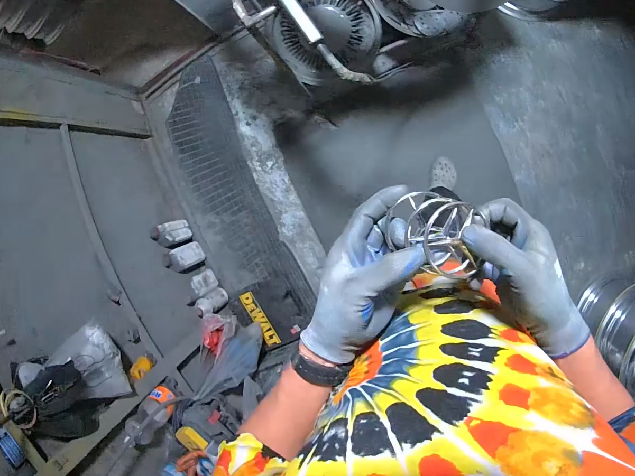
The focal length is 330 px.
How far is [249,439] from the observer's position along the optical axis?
305mm

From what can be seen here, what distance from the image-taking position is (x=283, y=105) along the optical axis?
1189 mm

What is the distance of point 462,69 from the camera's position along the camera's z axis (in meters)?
1.016

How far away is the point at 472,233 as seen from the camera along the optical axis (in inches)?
10.27

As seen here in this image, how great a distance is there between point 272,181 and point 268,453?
1074 millimetres

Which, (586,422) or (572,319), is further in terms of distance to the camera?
(572,319)

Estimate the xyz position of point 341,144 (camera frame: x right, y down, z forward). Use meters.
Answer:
(0.085, -0.343, 1.162)

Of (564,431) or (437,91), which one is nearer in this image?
(564,431)

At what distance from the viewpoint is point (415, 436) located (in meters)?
0.186

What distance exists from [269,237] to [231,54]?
0.800 meters

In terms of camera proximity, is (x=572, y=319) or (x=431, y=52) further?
(x=431, y=52)

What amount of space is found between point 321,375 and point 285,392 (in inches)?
1.93

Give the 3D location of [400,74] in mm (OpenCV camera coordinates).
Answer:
(292, -603, 1060)

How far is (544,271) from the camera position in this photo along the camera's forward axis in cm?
22.7

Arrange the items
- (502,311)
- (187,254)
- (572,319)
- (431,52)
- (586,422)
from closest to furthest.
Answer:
1. (586,422)
2. (572,319)
3. (502,311)
4. (431,52)
5. (187,254)

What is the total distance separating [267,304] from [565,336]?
116.3 cm

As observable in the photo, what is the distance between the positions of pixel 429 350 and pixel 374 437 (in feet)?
0.359

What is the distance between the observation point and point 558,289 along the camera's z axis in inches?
8.97

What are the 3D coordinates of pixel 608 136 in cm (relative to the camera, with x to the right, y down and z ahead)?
(119.5, -41.9, 88.9)

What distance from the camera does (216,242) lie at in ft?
4.378

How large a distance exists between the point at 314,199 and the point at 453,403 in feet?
3.466

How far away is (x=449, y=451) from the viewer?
16.7 cm

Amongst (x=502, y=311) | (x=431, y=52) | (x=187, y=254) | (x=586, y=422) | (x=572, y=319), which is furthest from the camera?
(x=187, y=254)
